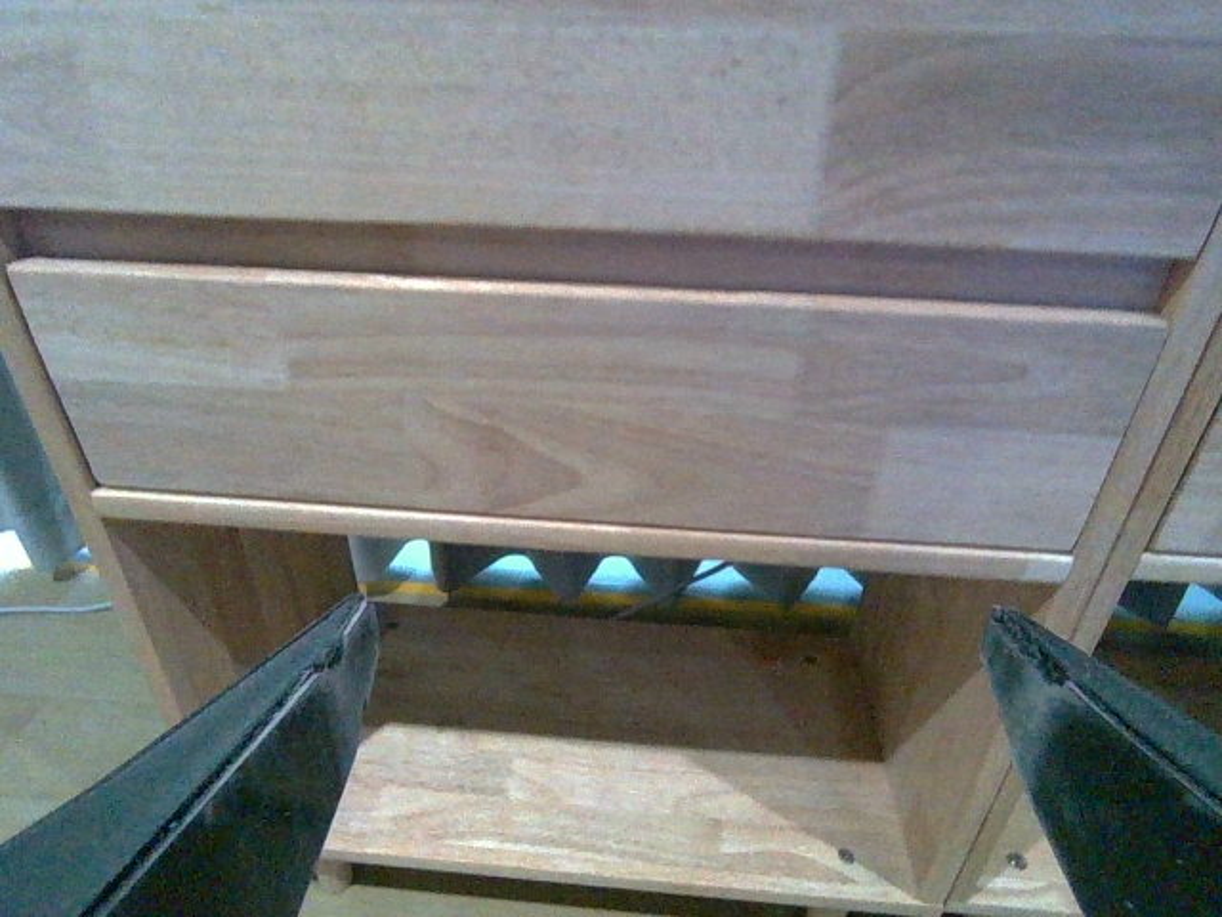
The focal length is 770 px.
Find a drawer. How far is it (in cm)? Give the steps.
Position in the image: (575, 402)
Endpoints: (50, 370), (1119, 433)
Apparent size = √((1119 - 50)² + (433 - 370)²) = 1071 px
Physical size ≈ 54.1 cm
Depth = focal length × physical size / apparent size = 770 × 54.1 / 1071 = 38.9 cm
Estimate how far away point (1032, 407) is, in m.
0.363
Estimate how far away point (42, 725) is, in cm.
88.9
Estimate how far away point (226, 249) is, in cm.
35.6
